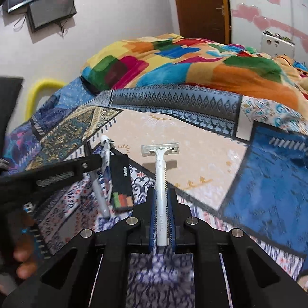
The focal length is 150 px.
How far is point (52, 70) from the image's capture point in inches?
31.14

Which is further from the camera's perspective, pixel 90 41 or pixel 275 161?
pixel 90 41

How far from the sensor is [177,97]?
0.286 meters

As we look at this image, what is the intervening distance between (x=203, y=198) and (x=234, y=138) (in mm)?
147

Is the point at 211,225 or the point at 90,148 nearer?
the point at 211,225

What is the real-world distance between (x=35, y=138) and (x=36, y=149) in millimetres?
35

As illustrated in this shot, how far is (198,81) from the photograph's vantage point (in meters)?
0.252

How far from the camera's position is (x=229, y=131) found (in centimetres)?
23.1

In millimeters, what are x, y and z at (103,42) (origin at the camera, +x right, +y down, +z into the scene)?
(-503, -1082, 1045)

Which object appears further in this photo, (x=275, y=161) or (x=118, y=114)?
(x=118, y=114)

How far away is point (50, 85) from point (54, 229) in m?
1.117

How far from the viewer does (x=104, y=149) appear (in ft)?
0.611

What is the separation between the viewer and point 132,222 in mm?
76

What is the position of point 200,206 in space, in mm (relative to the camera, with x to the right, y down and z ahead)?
(45, 52, 131)

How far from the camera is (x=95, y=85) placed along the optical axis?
1.630ft

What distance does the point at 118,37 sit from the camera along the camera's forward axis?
1.156 metres

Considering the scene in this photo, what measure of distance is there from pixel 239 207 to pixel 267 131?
147mm
